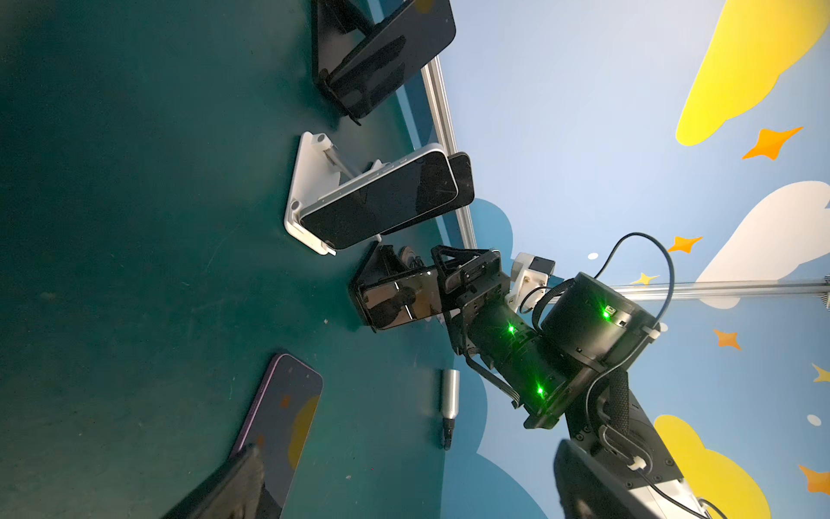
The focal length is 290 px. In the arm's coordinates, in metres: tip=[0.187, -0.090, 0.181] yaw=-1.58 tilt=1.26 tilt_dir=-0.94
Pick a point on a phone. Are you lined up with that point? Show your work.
Phone: at (394, 305)
Going straight down, the gripper lands at: (109, 409)
Offset right in the image ≈ 0.251 m
Offset up in the image ≈ 0.068 m
Image right, in the arm's axes = (cos(yaw), sin(yaw)) = (cos(-1.58), sin(-1.58)) = (-0.009, -1.000)
Image up, in the arm's axes = (-sin(yaw), cos(yaw)) = (1.000, -0.009)
Move = offset right · image right + offset up · image up = 0.251 · (-0.009, -1.000) + 0.068 · (1.000, -0.009) = (0.066, -0.252) m
Goal = tip + move = (0.187, -0.090) + (0.066, -0.252) = (0.253, -0.342) m
Length of the move = √(0.066² + (-0.252)²) = 0.260 m
Lined up (within 0.02 m)? 0.260 ≥ 0.02, so no
